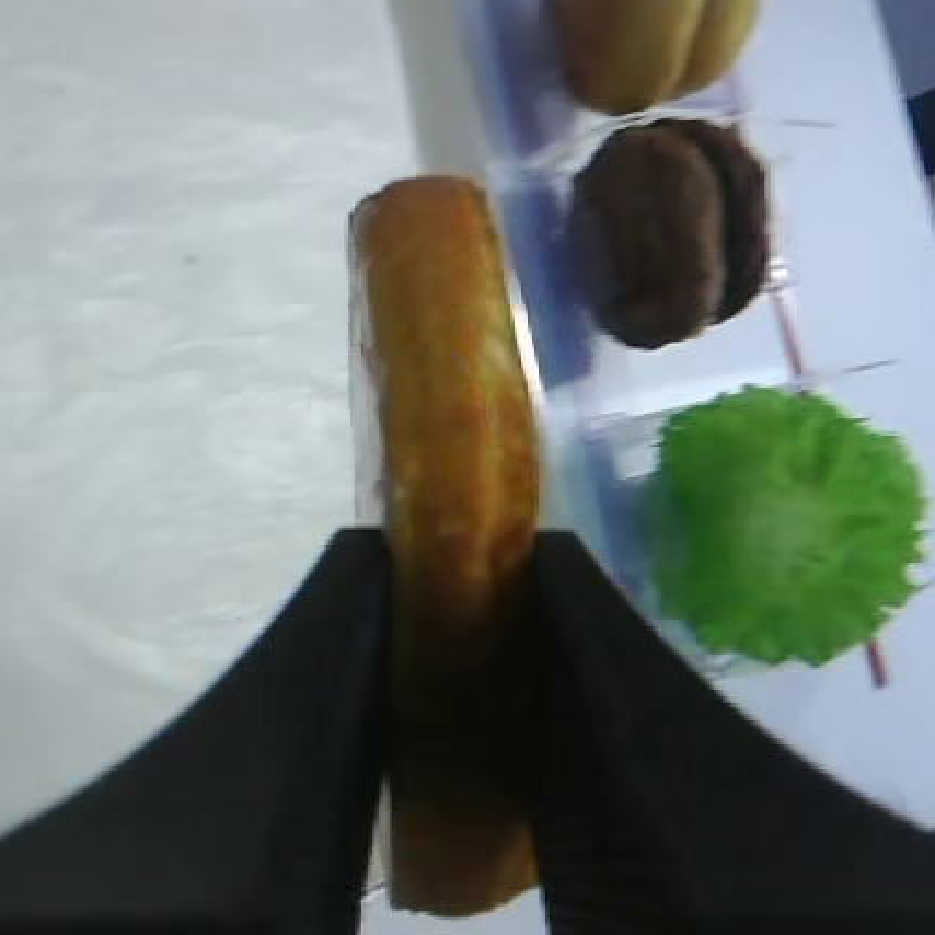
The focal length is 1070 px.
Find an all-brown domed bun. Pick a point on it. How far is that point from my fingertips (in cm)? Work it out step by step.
Where the fingertips would meet: pixel (462, 607), depth ≈ 12.1 cm
All-brown domed bun: pixel (649, 211), depth ≈ 42.2 cm
Ahead = object depth - fingertip depth = 42.2 - 12.1 = 30.1 cm
Right of the fingertips ≈ 7.6 cm
Down from the fingertips ≈ -8.6 cm
Distance = √(ahead² + right² + down²) = √(30.1² + 7.6² + (-8.6)²) = 32.2 cm
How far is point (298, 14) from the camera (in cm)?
41.0
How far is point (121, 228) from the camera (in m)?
0.344
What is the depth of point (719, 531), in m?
0.436
